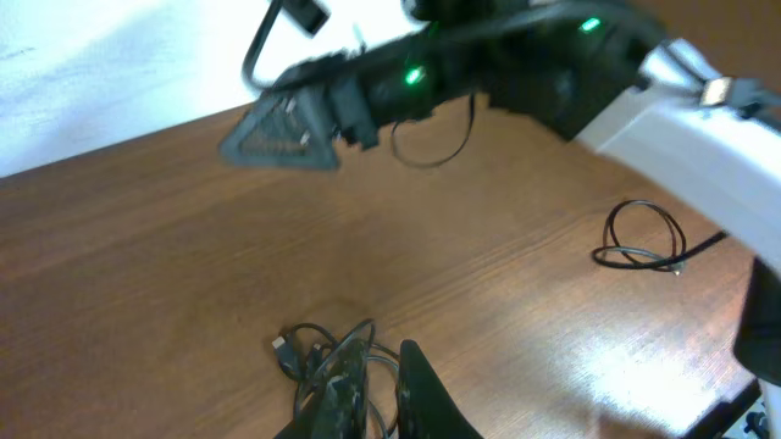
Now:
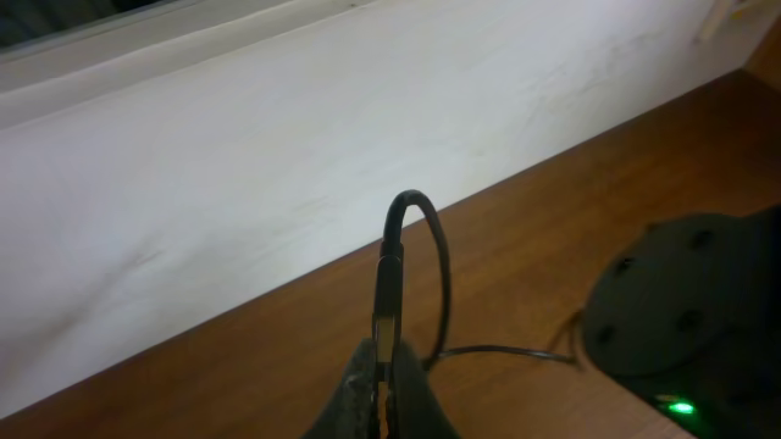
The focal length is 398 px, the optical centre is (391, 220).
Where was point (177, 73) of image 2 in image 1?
out of view
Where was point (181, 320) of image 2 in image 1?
[54, 145]
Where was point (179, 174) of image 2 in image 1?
out of view
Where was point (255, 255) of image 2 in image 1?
[142, 81]
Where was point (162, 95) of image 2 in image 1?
out of view
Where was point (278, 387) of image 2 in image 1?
[167, 215]
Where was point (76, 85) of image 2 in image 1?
out of view
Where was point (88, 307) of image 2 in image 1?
out of view
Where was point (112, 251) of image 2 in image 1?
out of view
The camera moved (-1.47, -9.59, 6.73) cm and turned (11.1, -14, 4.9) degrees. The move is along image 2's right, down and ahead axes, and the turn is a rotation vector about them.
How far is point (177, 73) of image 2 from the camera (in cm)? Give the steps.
Same point in image 1: out of view, so can't triangulate
Depth: about 31.9 cm
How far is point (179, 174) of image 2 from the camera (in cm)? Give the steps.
Same point in image 1: out of view, so can't triangulate
Depth: about 38.6 cm
